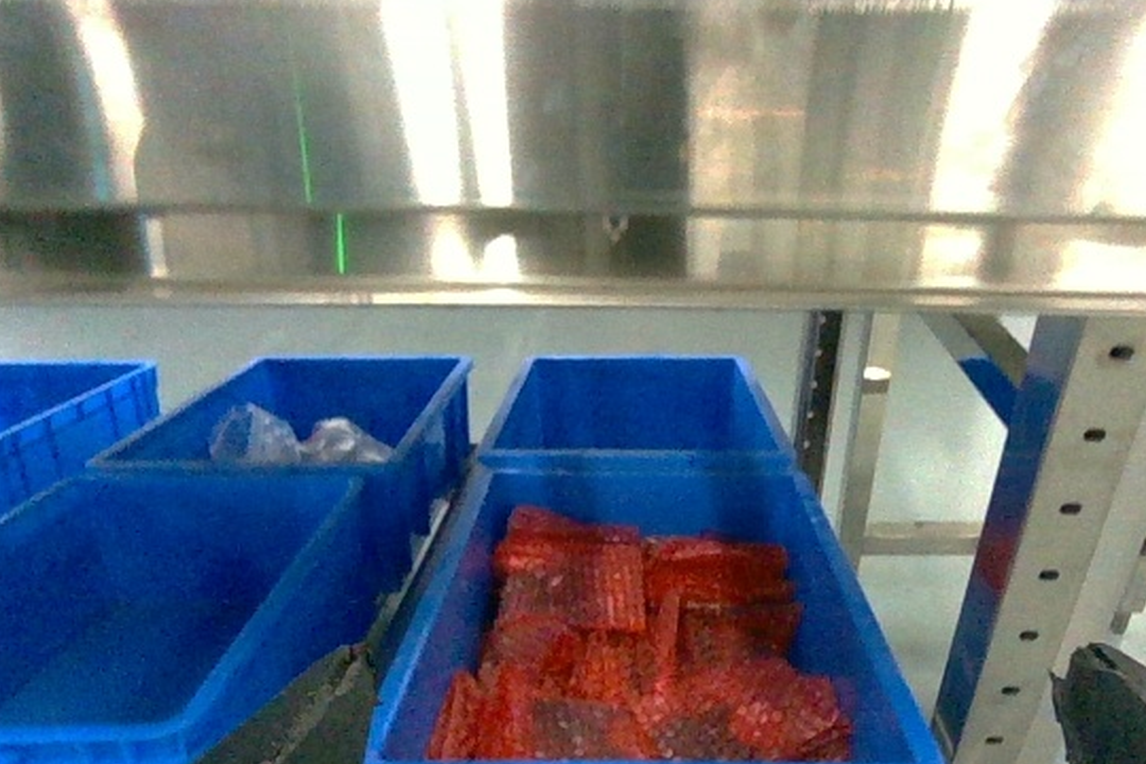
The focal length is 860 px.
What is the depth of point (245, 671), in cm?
59.7
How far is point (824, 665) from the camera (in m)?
0.731
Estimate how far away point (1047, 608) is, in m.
0.540
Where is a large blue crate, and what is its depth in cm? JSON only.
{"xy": [574, 410], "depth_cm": 135.2}
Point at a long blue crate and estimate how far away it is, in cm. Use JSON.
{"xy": [79, 633], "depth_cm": 89.4}
